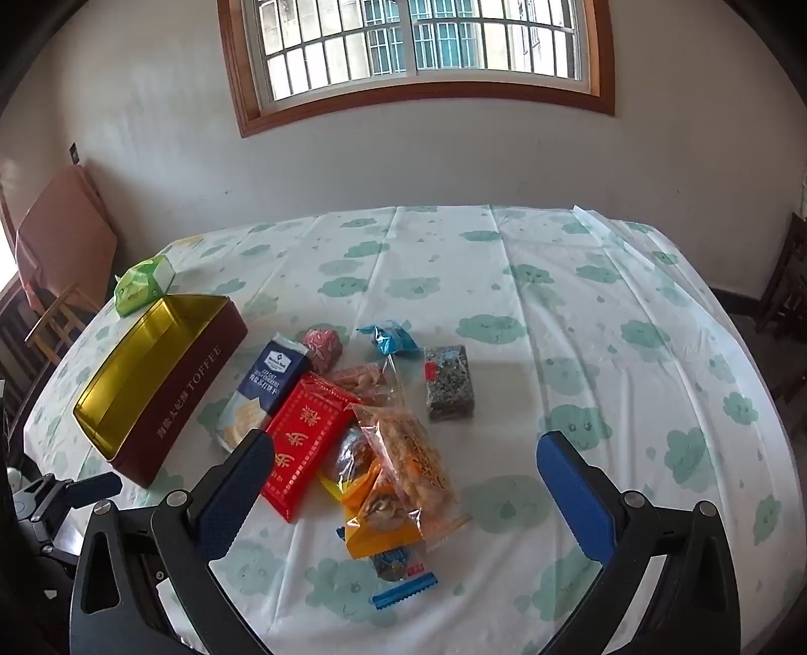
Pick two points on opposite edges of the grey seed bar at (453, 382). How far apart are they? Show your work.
Actual size: about 3.6 cm
Opposite edges: (426, 385), (471, 381)
Apparent size = sqrt((471 - 426)^2 + (385 - 381)^2) = 45 px
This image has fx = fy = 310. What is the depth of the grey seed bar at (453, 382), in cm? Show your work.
Distance = focal length * actual size / apparent size = 310 * 3.6 / 45 = 24.8 cm
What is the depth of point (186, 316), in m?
0.370
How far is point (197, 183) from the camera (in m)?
1.220
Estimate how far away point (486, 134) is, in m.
0.945
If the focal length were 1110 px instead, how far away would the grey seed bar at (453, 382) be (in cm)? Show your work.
Distance = focal length * actual size / apparent size = 1110 * 3.6 / 45 = 88.8 cm
